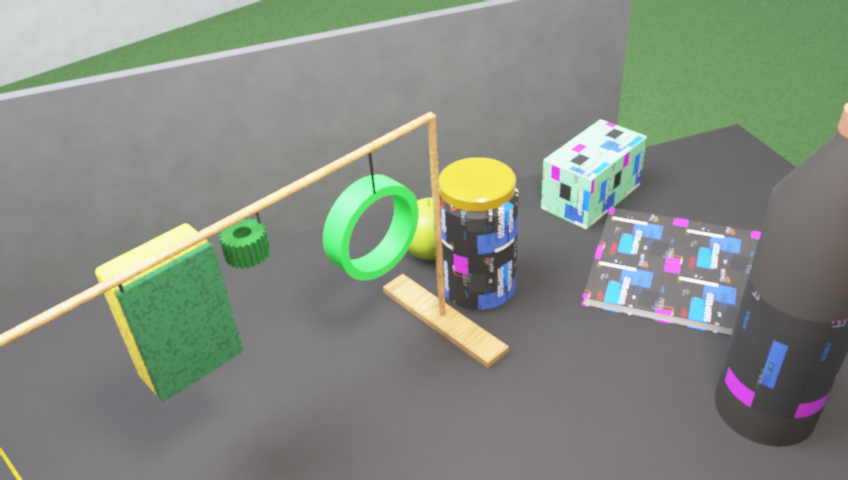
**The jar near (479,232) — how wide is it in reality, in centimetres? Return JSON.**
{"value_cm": 7.5}

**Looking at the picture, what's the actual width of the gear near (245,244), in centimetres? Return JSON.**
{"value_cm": 3.4}

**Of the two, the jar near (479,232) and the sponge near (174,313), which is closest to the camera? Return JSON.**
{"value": "sponge"}

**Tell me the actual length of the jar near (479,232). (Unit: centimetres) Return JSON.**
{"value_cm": 16.1}

